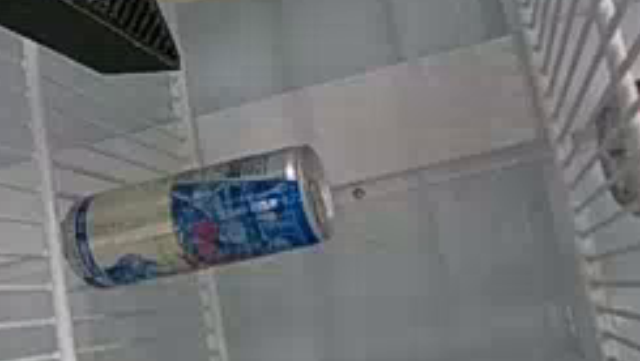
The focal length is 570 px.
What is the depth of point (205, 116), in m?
0.468
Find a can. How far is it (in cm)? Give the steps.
Location: (244, 210)
Edge pixels: (186, 171), (208, 268)
Span in the image = √((208 − 186)² + (268 − 171)²) = 99 px
Actual span ≈ 5.1 cm
Distance from the camera = focal length × actual span / span in the image = 570 × 5.1 / 99 = 29.4 cm
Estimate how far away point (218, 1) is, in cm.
49.7
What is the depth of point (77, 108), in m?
0.484
